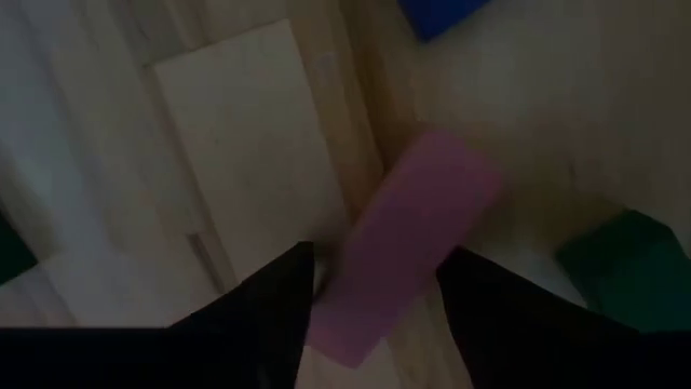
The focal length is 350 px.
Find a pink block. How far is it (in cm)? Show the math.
Position in the image: (405, 243)
Opposite edges: (358, 221), (430, 278)
Apparent span = √((430 - 358)² + (278 - 221)²) = 92 px
True span ≈ 2.5 cm
Depth = focal length · true span / apparent span = 350 · 2.5 / 92 = 9.5 cm
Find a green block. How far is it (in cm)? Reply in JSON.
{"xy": [633, 269], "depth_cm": 8.1}
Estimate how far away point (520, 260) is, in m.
0.092
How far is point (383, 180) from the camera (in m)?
0.087
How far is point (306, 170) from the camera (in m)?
0.088
